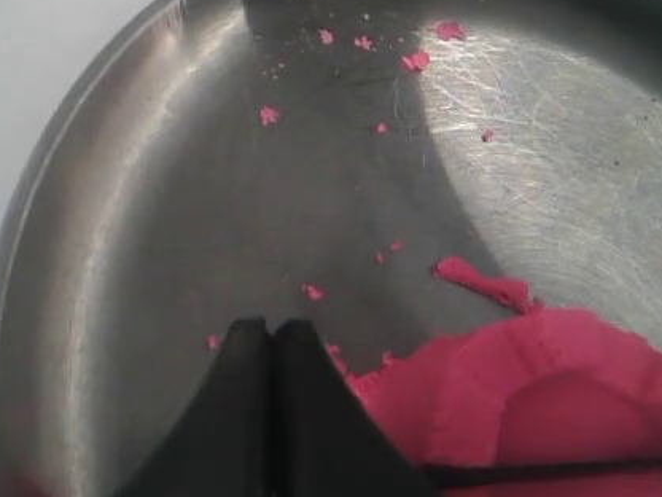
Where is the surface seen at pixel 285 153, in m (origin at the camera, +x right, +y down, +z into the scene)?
(-0.011, -0.023, 0.190)

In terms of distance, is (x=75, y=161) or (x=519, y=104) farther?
(x=519, y=104)

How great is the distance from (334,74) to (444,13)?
4.6 cm

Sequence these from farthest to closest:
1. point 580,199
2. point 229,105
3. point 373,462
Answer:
point 580,199
point 229,105
point 373,462

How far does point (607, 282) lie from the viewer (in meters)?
0.212

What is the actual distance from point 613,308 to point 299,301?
0.085m

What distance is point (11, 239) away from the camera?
146mm

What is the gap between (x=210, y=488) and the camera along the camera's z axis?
0.075 meters

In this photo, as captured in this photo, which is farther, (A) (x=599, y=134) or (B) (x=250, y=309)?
(A) (x=599, y=134)

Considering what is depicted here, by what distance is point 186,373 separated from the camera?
0.159 meters

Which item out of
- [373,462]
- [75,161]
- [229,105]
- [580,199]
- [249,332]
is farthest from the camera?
[580,199]

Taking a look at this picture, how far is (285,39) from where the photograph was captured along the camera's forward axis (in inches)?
7.96

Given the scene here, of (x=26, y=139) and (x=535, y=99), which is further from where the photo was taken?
(x=535, y=99)

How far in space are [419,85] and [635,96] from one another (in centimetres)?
7.5

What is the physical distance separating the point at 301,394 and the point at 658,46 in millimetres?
204

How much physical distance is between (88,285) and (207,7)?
7.5cm

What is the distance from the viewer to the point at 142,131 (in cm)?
17.2

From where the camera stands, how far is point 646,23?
0.249m

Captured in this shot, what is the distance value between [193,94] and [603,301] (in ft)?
0.381

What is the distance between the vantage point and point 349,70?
0.684ft

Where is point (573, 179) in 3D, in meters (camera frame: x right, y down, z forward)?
(0.067, -0.020, 0.224)

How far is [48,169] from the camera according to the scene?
0.153 metres

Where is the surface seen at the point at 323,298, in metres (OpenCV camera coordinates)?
(-0.002, 0.011, 0.178)
